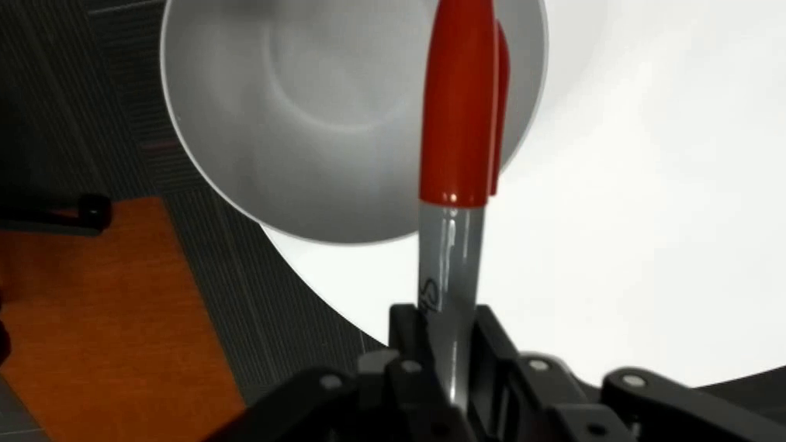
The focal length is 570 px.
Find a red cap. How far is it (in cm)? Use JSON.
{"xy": [464, 101], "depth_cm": 13.9}
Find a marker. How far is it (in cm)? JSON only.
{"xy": [467, 51], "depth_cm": 13.7}
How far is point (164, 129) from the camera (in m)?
1.121
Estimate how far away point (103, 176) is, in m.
1.190
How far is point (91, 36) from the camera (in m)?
1.018
